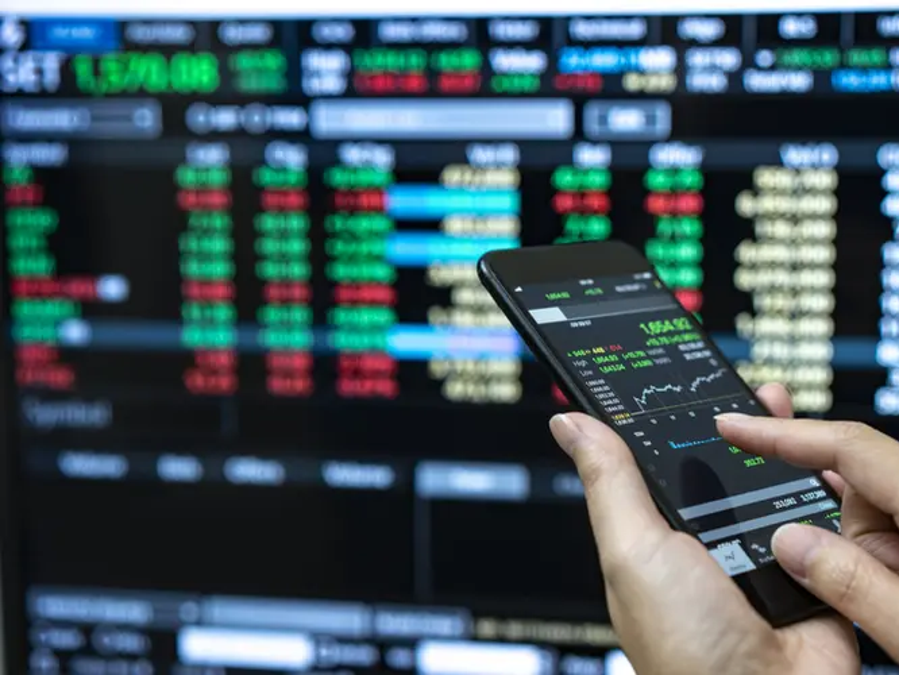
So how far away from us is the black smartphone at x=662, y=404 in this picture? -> 50.9 centimetres.
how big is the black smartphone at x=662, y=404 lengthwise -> 13.0 centimetres.
